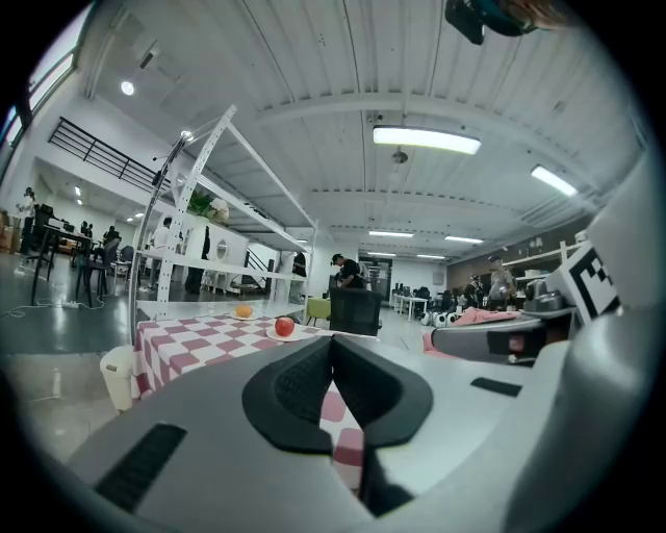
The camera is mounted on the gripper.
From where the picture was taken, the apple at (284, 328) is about 0.59 m away.
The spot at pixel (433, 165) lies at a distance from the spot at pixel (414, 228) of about 2.68 m.
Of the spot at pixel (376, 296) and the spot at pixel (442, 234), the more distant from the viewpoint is the spot at pixel (442, 234).
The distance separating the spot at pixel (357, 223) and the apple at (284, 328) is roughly 4.47 m.
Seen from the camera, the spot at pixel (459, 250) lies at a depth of 4.61 m.
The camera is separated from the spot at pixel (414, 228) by 4.43 m.
